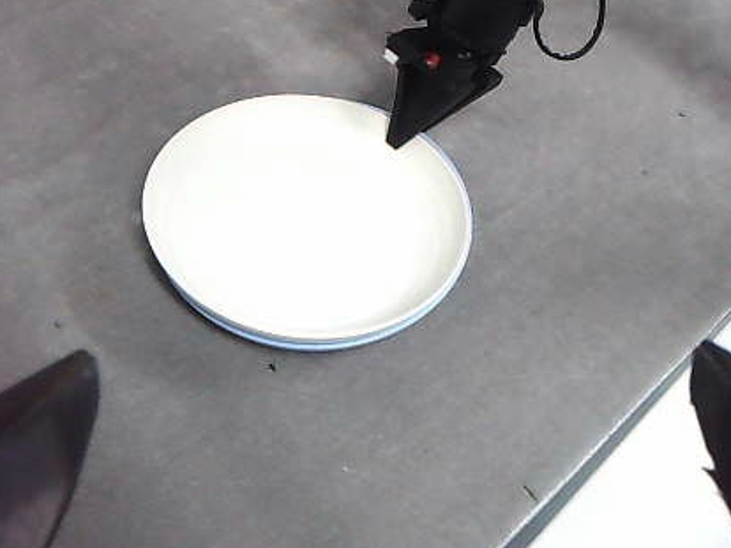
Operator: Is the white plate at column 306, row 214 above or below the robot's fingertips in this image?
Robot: above
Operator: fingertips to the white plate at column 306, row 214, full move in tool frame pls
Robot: left by 6.2 cm / down by 13.8 cm / forward by 38.0 cm
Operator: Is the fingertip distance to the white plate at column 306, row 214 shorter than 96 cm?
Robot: yep
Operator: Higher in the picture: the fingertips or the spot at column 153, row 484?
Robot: the fingertips
